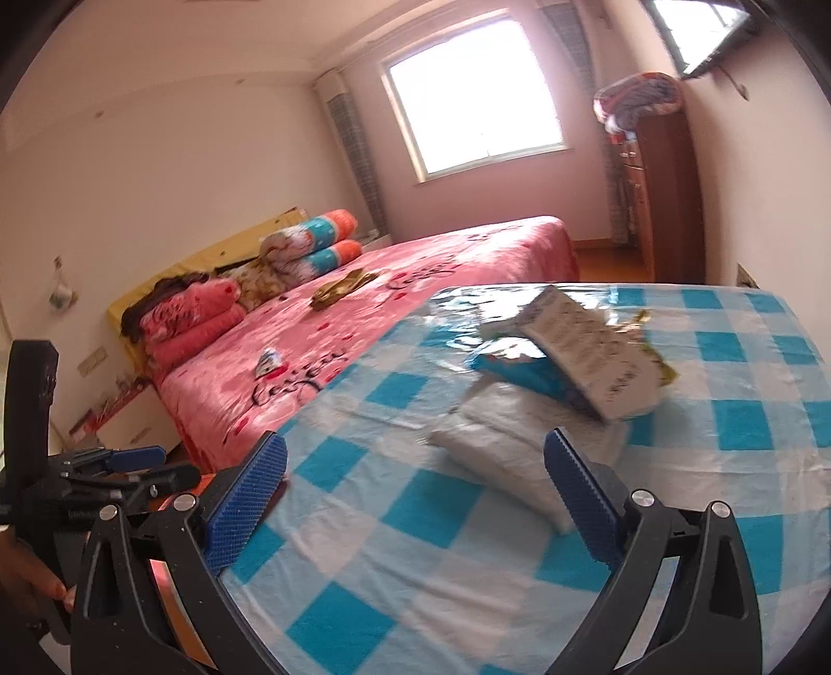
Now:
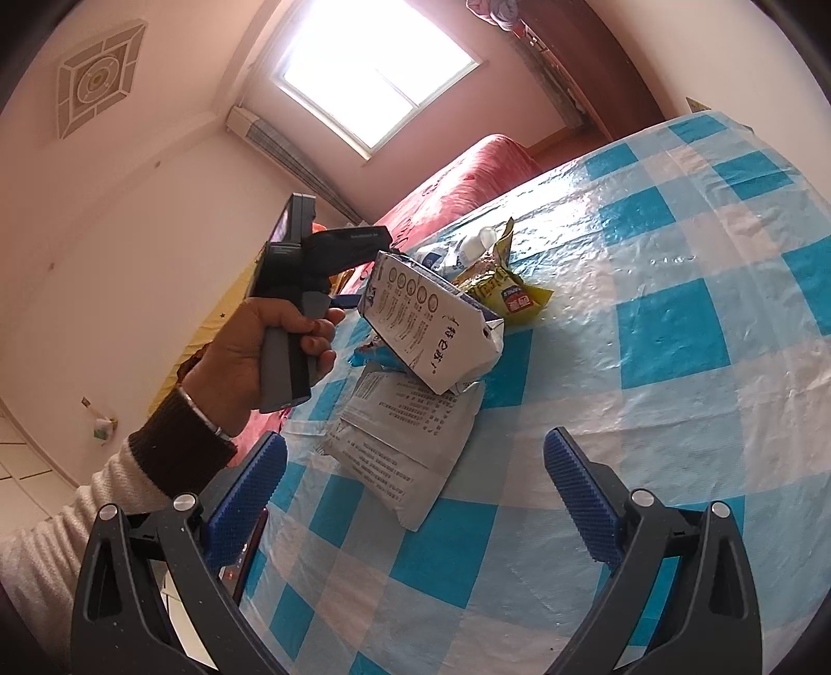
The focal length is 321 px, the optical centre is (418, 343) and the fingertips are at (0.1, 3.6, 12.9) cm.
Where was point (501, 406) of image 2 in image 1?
[636, 445]
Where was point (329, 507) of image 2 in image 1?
[422, 504]
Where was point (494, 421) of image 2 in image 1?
[632, 453]
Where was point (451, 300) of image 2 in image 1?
[632, 351]
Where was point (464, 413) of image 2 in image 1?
[610, 442]
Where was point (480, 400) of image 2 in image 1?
[624, 436]
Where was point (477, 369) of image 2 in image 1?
[640, 410]
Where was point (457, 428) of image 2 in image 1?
[605, 452]
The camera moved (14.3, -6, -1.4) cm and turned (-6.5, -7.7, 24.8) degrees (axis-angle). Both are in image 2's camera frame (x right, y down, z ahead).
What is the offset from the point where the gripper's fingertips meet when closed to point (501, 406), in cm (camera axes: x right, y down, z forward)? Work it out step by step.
Match in image 1: (636, 445)
Lens distortion: too large to triangulate
Depth by eye ≈ 17.6 cm
Right of the camera ≈ 4.8 cm
Down from the camera ≈ 3.6 cm
From the fingertips = (right, down, depth) − fingertips = (4.8, 3.6, 17.6) − (0.1, 3.6, 12.9) = (4.7, 0.0, 4.7) cm
If I closed now, would that point be between the fingertips? no
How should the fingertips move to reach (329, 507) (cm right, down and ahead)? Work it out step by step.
Match in image 1: (422, 504)
Lens distortion: too large to triangulate
Depth by eye ≈ 22.8 cm
Right of the camera ≈ -7.2 cm
Down from the camera ≈ 13.2 cm
From the fingertips = (right, down, depth) − fingertips = (-7.2, 13.2, 22.8) − (0.1, 3.6, 12.9) = (-7.3, 9.6, 9.9) cm
If I closed now, would that point be between the fingertips? no
